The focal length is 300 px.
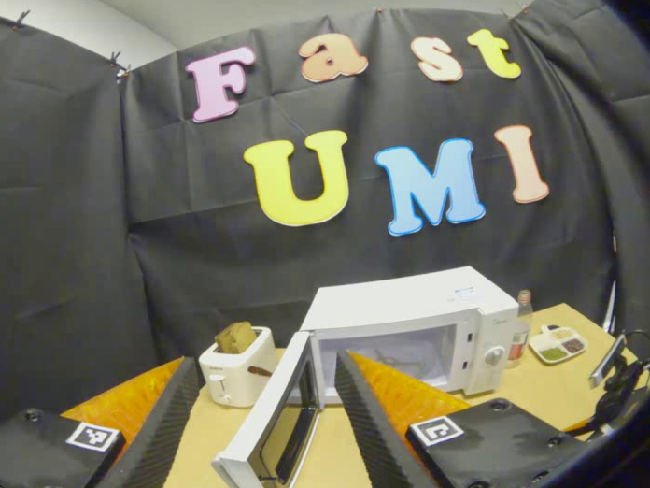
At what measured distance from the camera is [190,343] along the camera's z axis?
3.191 ft

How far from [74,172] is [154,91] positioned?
554mm

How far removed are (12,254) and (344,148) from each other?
3.546 ft

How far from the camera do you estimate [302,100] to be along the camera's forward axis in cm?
94.6

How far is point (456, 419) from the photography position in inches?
3.04

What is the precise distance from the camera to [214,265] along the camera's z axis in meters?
0.944

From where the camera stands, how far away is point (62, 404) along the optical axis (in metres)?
0.493

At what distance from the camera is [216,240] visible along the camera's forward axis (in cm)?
93.9

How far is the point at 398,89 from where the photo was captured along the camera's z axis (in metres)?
0.919

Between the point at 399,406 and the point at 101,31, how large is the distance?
2.637 m

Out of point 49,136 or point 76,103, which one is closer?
point 49,136

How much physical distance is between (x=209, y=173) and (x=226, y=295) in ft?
1.587

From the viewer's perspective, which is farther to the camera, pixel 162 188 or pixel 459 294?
pixel 162 188

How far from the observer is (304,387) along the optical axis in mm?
563

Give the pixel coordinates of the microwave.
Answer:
(410,333)

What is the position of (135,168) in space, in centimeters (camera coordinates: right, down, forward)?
(-69.1, -31.6, 91.0)

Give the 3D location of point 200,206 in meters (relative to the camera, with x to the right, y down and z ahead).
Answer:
(-0.419, -0.144, 0.936)

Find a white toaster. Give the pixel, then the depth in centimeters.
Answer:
(236, 371), 58.6 centimeters
